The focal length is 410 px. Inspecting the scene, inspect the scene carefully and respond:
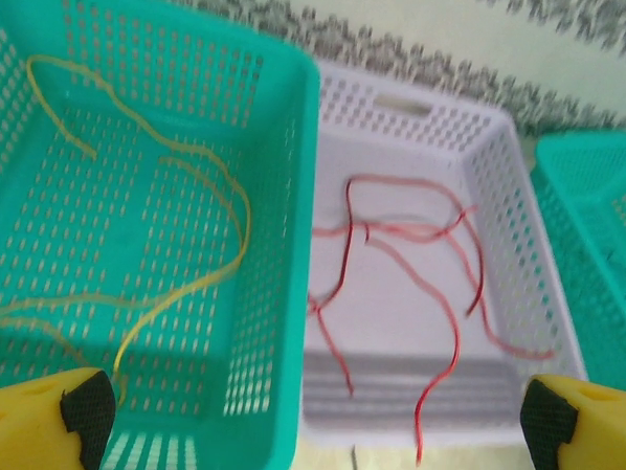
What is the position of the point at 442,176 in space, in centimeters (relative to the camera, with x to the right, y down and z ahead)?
(15.7, -7.1, 50.0)

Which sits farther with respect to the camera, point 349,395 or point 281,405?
point 349,395

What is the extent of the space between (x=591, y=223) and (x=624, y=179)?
0.232ft

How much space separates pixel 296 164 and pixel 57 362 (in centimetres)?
22.6

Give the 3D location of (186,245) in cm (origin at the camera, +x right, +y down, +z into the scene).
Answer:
(-11.0, 0.9, 36.0)

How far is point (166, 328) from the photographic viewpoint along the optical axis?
32.6 cm

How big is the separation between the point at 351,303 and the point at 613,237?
416 millimetres

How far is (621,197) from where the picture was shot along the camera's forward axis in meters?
0.562

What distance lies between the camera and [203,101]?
396mm

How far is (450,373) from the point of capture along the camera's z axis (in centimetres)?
39.0

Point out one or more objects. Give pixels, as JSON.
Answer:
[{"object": "teal basket", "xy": [603, 249]}]

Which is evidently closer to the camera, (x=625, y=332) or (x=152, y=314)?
(x=152, y=314)

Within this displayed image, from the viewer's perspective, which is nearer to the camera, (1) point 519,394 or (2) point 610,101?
(1) point 519,394

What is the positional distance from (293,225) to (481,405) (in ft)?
0.856

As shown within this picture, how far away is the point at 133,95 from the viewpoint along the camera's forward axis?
38.9 centimetres

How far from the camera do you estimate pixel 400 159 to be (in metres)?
0.489

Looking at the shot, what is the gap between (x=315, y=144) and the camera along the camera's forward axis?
32.2 centimetres

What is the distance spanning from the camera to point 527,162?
17.08 inches
